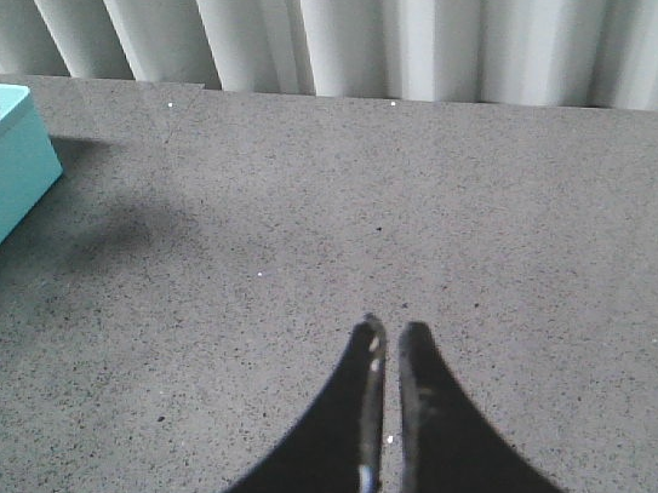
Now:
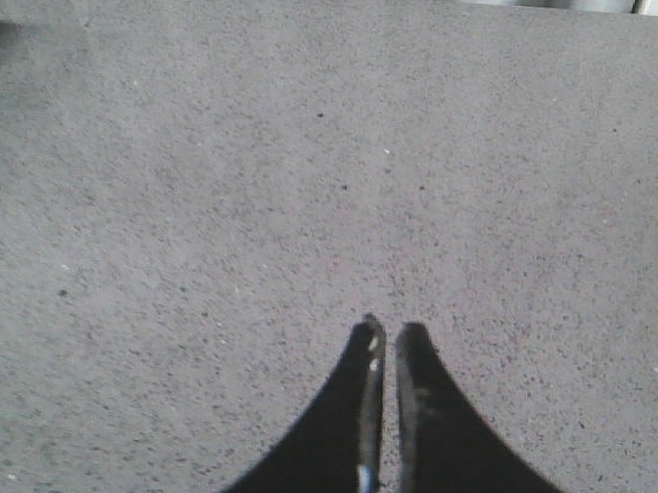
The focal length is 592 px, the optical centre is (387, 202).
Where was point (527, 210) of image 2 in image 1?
[579, 328]
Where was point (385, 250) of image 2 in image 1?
hidden
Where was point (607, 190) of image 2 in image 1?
[656, 306]
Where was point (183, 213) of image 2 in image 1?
[260, 335]
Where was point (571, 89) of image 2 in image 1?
[616, 195]
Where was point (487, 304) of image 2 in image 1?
[544, 430]
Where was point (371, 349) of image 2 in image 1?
on the gripper
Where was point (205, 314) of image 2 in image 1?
hidden
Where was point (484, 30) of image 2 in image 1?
[529, 134]
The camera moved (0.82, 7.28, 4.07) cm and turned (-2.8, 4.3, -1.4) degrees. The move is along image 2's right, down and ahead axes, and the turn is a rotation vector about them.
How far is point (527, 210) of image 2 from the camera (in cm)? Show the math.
Match in image 1: (579, 328)
Lens distortion: small
Corrected for the turn = (579, 328) rotated by (2.8, -4.3, 1.4) degrees = (527, 300)
Shift in y = 300 − 210 = 90 px
Pixels from centre = 300 − 202 = 98 px
Depth = (focal length × move down − pixels from centre × move ahead) / shift = (592 × 7.28 − 98 × 4.07) / 90 = (4309.76 − 398.86) / 90 = 3910.9 / 90 = 43.5 cm
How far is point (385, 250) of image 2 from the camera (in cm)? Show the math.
Match in image 1: hidden, so can't triangulate
Depth ≈ 41.4 cm
